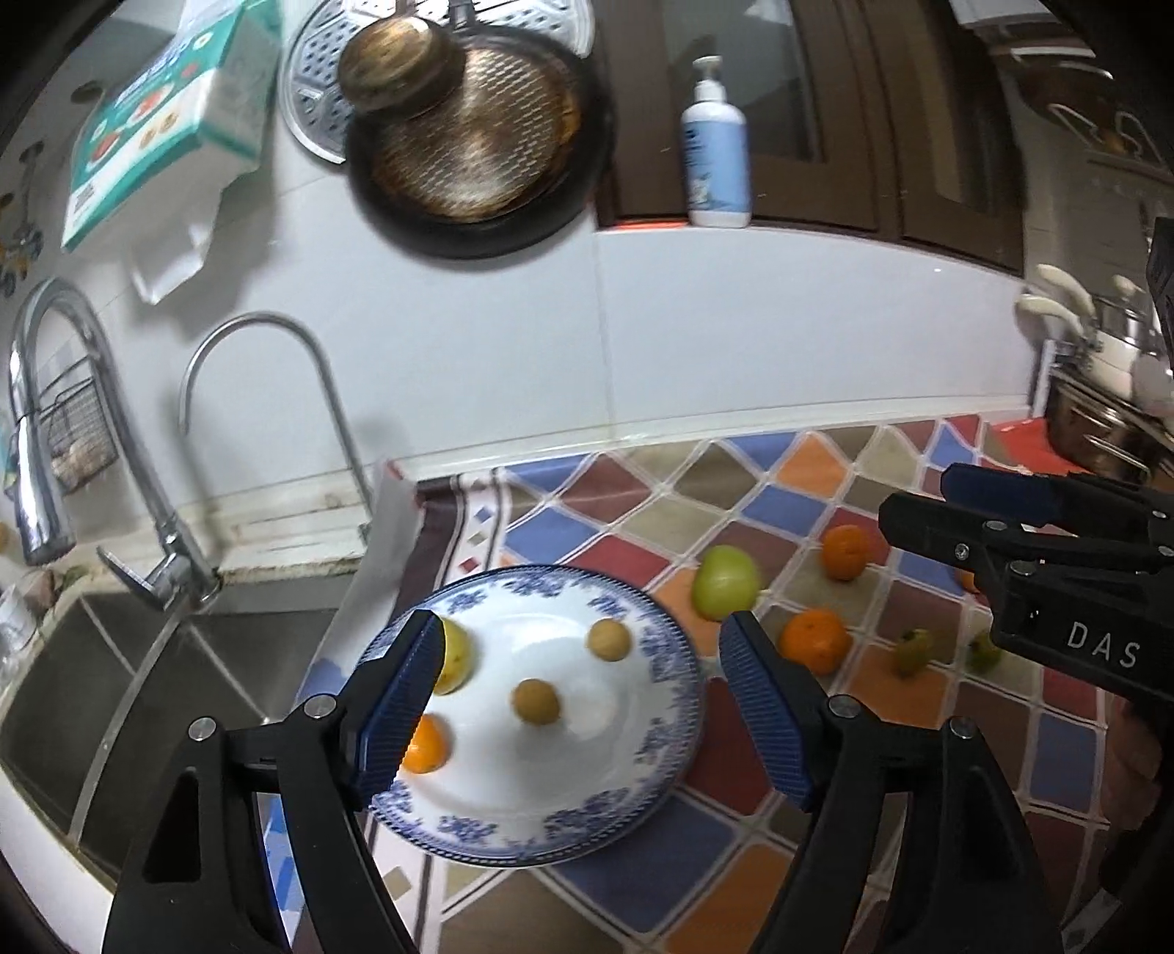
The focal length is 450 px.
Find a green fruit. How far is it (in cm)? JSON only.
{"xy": [727, 584], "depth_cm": 26.6}
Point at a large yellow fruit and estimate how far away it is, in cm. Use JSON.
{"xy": [458, 647], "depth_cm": 24.6}
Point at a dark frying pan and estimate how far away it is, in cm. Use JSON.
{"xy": [491, 170], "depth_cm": 27.1}
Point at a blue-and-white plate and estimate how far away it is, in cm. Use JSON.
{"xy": [519, 796], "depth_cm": 19.2}
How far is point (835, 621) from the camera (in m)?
0.230
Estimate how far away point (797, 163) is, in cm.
36.1
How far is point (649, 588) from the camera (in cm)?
32.2
